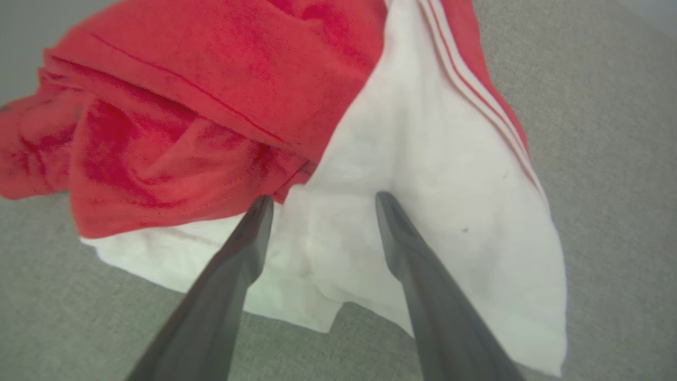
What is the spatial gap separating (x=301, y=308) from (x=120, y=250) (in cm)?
9.3

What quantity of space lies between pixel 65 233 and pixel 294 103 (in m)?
0.155

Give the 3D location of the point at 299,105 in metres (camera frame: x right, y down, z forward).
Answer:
(-0.015, -0.032, 0.105)

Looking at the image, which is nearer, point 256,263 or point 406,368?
point 256,263

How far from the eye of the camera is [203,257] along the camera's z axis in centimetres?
12.8

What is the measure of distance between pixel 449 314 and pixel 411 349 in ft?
0.292

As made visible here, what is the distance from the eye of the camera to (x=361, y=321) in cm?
13.3

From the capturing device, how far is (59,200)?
140 millimetres

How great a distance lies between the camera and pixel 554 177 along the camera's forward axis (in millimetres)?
156

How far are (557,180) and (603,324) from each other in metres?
0.085

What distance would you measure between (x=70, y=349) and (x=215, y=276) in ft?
0.469

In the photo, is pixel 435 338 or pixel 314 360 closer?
pixel 435 338

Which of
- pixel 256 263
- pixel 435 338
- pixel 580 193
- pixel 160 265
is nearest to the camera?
pixel 435 338

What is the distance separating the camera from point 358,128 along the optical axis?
10.5cm

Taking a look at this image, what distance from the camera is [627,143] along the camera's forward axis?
168mm

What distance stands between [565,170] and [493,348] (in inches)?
6.25

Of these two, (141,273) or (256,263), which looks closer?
(256,263)

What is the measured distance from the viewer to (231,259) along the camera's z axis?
0.239 ft

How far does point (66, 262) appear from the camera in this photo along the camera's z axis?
139 mm

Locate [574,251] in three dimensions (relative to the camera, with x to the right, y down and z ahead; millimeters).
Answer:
(139, 40, 146)

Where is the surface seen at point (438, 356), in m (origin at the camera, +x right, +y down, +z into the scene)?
(0.022, 0.038, 0.056)

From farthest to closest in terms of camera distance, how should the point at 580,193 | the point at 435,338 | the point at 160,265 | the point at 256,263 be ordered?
the point at 580,193 → the point at 160,265 → the point at 256,263 → the point at 435,338

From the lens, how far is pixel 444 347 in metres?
0.055
